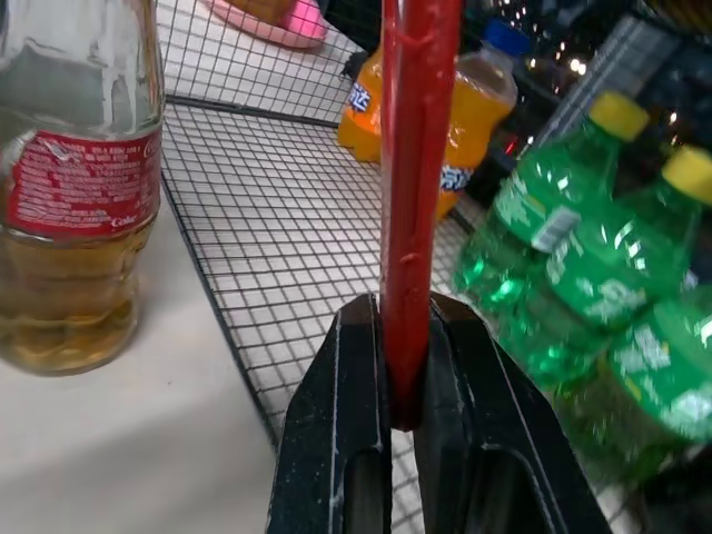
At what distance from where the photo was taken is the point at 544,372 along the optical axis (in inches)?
11.21

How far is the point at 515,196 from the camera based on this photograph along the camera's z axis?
11.36 inches

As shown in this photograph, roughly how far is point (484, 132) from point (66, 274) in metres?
0.301

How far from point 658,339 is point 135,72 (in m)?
0.246

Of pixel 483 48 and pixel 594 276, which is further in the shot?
pixel 483 48

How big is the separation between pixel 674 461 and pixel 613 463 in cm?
2.9

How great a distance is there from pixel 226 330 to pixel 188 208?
9.9cm

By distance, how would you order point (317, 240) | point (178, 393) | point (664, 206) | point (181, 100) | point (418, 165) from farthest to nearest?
point (181, 100)
point (317, 240)
point (664, 206)
point (178, 393)
point (418, 165)

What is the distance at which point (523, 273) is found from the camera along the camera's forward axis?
307 mm

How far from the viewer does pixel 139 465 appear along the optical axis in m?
0.163

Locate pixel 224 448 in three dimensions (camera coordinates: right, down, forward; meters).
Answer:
(-0.053, 0.076, 0.180)

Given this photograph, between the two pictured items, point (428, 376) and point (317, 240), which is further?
point (317, 240)

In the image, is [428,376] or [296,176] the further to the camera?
[296,176]

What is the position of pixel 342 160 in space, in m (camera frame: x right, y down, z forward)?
(-0.009, -0.098, 0.413)

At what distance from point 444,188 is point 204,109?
0.218 metres

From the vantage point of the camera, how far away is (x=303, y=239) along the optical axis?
0.306 m

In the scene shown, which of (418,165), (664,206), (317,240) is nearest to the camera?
(418,165)

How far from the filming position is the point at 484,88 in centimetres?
32.4

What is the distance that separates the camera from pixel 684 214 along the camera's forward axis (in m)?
0.224

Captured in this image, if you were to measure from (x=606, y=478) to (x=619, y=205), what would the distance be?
15.8 centimetres

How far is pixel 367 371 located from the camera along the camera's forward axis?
67mm

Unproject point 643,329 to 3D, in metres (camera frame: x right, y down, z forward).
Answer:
(0.147, 0.033, 0.220)

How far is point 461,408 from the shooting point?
2.50 inches
